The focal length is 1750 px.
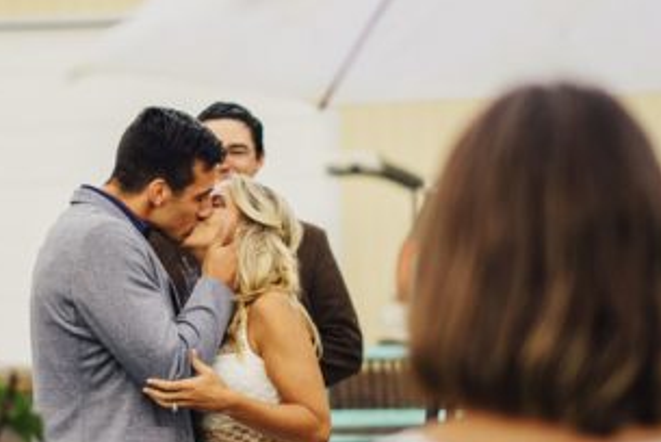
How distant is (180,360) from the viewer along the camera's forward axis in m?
4.07

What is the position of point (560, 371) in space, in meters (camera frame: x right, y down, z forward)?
(0.22, 0.14, 1.69)

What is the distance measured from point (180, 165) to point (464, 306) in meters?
2.48

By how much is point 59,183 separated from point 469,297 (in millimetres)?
12408

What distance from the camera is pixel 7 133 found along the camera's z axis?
14.0 metres

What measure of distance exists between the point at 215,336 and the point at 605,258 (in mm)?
2500

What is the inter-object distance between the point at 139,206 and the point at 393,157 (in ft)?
31.8

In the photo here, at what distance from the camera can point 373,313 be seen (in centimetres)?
1387

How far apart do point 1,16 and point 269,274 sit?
33.6 feet

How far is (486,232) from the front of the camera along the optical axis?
5.73 ft

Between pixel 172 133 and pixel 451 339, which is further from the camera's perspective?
pixel 172 133

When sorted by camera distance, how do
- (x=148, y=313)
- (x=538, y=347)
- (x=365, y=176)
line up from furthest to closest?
(x=365, y=176), (x=148, y=313), (x=538, y=347)

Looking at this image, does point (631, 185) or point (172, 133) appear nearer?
point (631, 185)

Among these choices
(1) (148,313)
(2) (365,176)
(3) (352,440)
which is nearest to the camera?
(1) (148,313)

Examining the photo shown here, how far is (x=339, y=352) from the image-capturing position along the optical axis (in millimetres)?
4967

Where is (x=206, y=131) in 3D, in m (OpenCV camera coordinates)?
(-0.30, -0.22, 4.22)

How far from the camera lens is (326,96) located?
3.18 m

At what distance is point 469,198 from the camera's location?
177 cm

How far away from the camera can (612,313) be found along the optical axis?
1.72 metres

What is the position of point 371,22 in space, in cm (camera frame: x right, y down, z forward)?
(7, -34, 303)

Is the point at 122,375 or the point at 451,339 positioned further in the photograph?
the point at 122,375

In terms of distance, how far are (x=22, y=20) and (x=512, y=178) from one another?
12.8m

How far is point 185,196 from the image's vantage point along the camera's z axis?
13.8 feet
